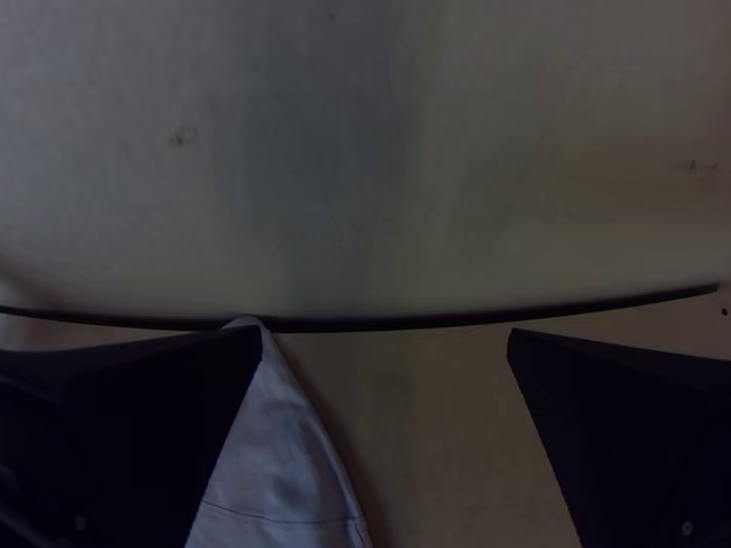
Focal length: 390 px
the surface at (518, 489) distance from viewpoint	220 mm
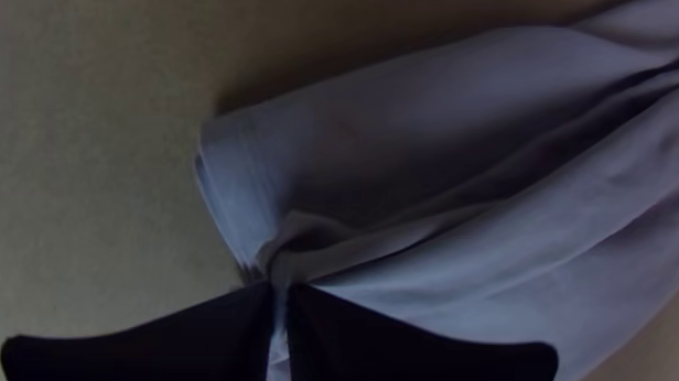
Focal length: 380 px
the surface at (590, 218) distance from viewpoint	153 mm
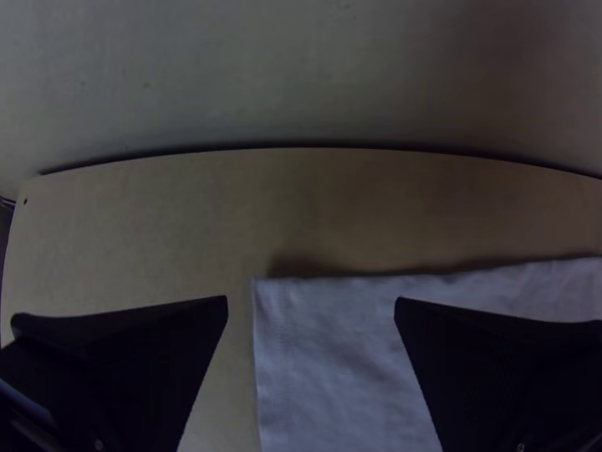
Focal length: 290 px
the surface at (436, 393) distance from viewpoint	72 mm
